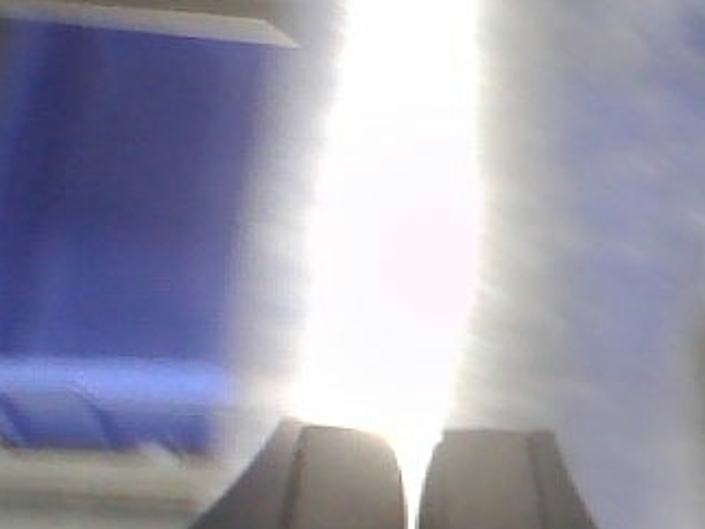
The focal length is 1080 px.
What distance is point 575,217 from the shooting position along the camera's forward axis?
35.2 cm

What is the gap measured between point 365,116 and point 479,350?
0.102 m

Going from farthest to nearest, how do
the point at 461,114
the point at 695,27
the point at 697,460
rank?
the point at 695,27, the point at 461,114, the point at 697,460

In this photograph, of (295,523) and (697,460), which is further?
(697,460)

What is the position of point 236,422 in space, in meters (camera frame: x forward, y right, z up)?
(0.301, -0.032, -0.044)

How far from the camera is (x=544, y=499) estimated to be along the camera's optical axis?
0.101 m

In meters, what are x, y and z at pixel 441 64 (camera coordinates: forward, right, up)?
(0.395, 0.033, 0.074)

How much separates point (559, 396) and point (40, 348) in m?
0.739

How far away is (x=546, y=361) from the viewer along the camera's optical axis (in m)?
0.315

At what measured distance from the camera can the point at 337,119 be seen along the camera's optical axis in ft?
1.227

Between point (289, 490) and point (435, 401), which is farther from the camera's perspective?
point (435, 401)

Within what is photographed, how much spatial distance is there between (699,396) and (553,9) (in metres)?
0.177

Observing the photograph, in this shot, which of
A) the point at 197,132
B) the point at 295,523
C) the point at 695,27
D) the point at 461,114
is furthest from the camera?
the point at 197,132

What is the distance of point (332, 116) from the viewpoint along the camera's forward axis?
0.375 meters

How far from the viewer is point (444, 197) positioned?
0.354 meters

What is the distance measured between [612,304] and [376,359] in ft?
0.250

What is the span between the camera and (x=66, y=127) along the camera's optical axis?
1.050m

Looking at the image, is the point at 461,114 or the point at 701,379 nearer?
the point at 701,379

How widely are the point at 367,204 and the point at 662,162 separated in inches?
4.15

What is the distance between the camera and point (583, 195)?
35.8 centimetres

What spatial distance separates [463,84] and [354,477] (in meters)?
0.302

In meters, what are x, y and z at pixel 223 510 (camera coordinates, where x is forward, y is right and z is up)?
(0.097, -0.011, -0.022)

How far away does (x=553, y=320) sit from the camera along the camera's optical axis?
1.064 feet
